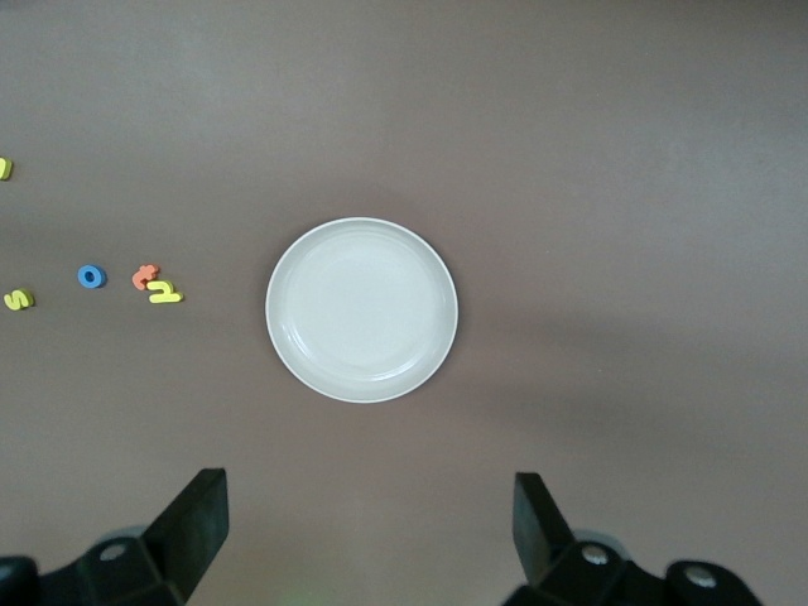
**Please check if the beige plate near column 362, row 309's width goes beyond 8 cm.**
yes

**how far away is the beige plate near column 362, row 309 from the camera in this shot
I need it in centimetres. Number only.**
52.5

